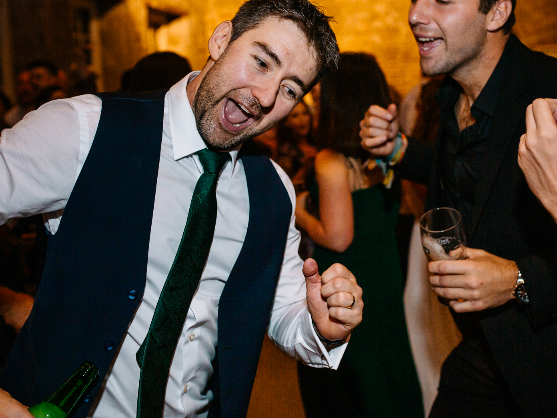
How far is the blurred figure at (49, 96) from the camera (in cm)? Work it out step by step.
Edges: (35, 106), (66, 94)
Real span ≈ 25.7 cm
Apparent span = √((66 − 35)² + (106 − 94)²) = 33 px
Focal length ≈ 510 px
Distance = focal length × real span / apparent span = 510 × 25.7 / 33 = 397.2 cm
